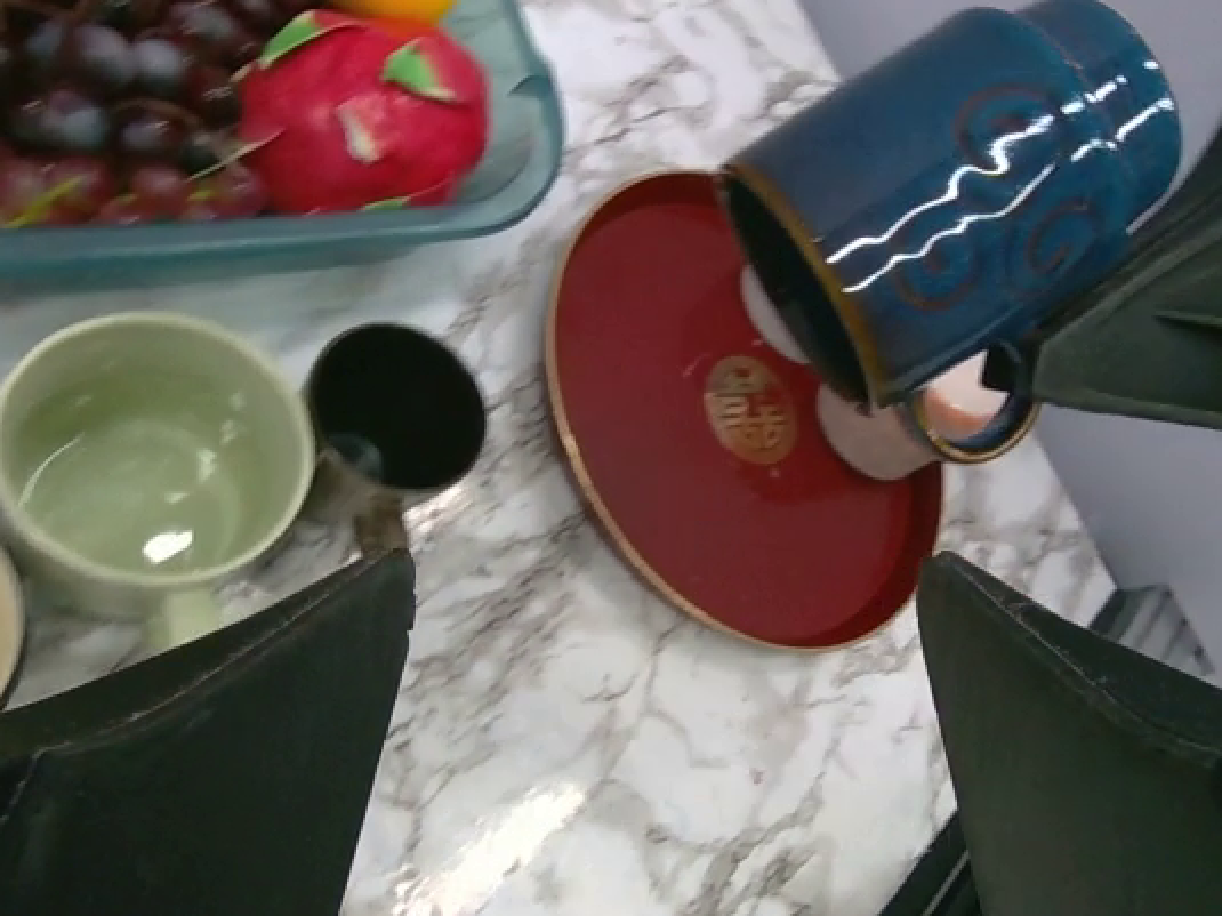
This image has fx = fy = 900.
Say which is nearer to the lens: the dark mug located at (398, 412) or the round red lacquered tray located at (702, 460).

The dark mug is in front.

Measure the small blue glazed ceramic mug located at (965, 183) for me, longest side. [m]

It's 0.093 m long.

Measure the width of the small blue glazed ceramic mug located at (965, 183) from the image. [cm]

Close to 6.0 cm.

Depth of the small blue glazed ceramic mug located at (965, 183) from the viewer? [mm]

163 mm.

